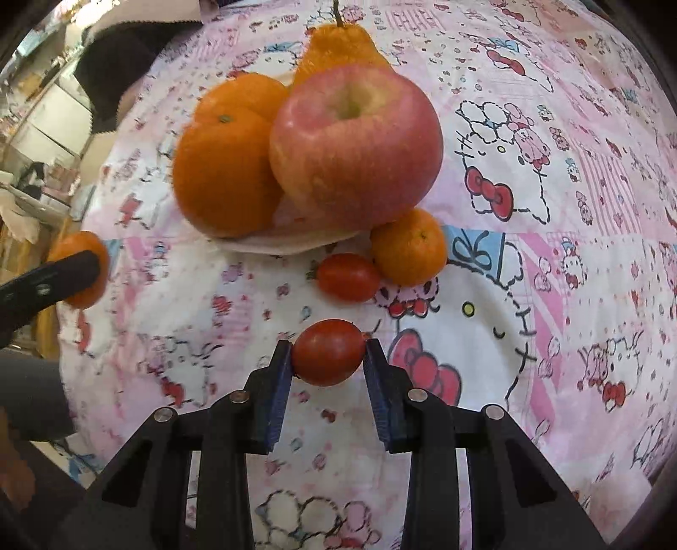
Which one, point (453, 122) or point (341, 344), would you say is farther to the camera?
point (453, 122)

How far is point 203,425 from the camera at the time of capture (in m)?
0.065

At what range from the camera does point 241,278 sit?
0.575 ft

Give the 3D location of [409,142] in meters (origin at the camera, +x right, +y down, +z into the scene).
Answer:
(0.030, -0.050, 0.082)

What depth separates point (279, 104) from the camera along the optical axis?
15.5 cm

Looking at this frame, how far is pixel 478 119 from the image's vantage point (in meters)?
0.174

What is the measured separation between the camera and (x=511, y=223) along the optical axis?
149mm

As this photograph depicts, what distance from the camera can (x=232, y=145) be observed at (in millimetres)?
108

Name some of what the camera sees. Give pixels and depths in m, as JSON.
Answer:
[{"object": "small mandarin", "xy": [408, 247], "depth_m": 0.130}, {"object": "bowl", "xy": [287, 244], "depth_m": 0.149}, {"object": "cherry tomato", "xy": [328, 352], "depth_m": 0.109}]

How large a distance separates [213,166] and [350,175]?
0.231ft

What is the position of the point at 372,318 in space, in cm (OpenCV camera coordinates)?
(2.6, 2.2, 15.3)

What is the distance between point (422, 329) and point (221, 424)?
0.397 ft

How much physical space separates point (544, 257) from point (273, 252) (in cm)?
18.4

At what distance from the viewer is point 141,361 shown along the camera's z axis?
16.5 centimetres

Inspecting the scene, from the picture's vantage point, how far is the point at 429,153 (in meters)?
0.088

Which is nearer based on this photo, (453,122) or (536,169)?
(536,169)

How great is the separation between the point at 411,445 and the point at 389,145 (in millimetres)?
97

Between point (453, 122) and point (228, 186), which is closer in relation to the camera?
point (228, 186)
